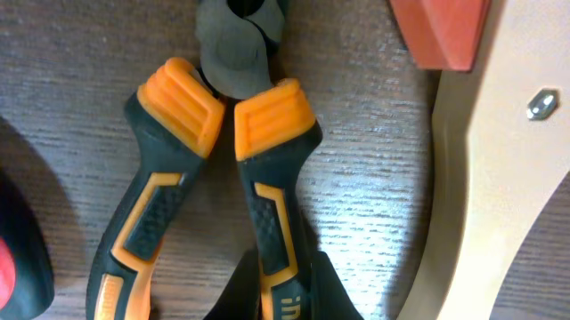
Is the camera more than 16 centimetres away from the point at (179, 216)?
No.
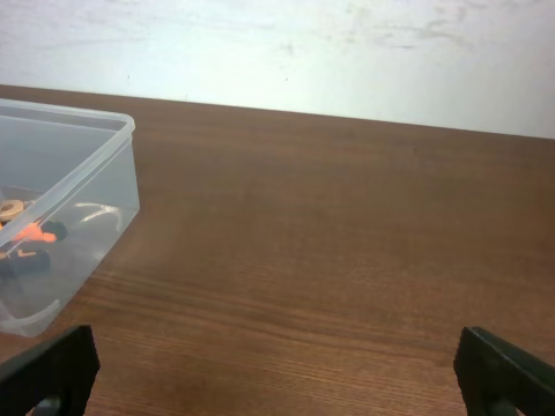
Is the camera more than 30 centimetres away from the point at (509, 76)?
Yes.
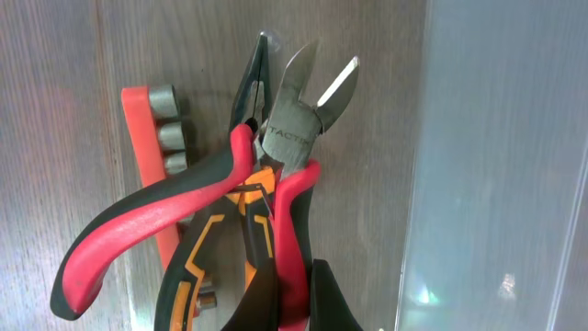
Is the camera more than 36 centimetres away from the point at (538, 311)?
No.
